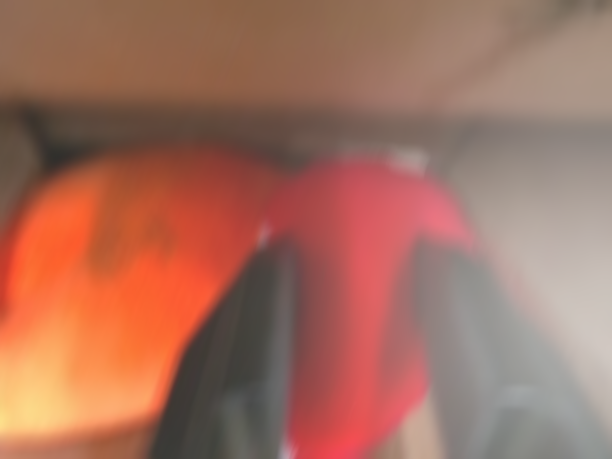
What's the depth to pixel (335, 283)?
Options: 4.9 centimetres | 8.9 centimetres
8.9 centimetres
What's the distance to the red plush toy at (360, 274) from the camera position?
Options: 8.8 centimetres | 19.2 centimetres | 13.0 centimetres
8.8 centimetres
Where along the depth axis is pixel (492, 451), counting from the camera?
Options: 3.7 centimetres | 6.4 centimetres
6.4 centimetres
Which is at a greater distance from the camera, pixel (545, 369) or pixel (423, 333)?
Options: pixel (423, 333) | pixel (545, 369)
pixel (423, 333)
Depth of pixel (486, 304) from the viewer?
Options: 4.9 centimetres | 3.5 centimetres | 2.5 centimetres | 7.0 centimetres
7.0 centimetres
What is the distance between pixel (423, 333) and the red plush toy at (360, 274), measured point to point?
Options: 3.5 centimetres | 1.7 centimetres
1.7 centimetres
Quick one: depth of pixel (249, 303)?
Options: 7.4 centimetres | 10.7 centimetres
7.4 centimetres
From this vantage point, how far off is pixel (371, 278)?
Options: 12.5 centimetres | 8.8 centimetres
8.8 centimetres
